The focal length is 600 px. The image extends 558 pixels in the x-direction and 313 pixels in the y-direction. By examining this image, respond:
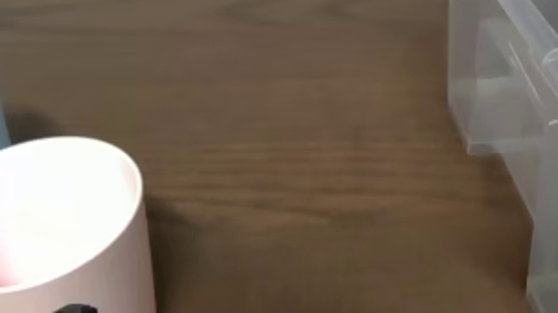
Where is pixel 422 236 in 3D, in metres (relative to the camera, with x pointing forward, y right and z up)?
(0.313, 0.077, -0.043)

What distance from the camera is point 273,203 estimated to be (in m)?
0.341

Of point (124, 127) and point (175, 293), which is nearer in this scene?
point (175, 293)

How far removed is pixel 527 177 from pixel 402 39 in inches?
7.94

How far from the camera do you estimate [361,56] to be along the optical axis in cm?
45.1

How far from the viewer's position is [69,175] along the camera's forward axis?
267 mm

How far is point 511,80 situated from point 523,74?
0.143 ft

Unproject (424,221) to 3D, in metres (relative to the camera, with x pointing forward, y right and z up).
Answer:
(0.320, 0.080, -0.036)

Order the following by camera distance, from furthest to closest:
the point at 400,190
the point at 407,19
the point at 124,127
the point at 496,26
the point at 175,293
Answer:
the point at 407,19, the point at 124,127, the point at 400,190, the point at 175,293, the point at 496,26

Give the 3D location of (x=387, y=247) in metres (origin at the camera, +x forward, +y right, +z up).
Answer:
(0.309, 0.057, -0.047)

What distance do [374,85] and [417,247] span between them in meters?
0.149

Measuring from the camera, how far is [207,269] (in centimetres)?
31.1

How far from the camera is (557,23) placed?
370mm

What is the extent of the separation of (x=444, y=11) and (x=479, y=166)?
0.651 ft

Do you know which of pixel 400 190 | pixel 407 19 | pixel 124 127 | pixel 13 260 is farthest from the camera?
pixel 407 19

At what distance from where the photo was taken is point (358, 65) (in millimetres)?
442

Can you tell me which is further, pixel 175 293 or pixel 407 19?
pixel 407 19

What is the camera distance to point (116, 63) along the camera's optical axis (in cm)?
46.4

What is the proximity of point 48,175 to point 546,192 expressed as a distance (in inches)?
8.10

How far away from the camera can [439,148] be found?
365 mm

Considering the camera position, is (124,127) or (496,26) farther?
(124,127)

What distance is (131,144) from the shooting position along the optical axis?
39.1 centimetres

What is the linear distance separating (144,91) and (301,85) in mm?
108
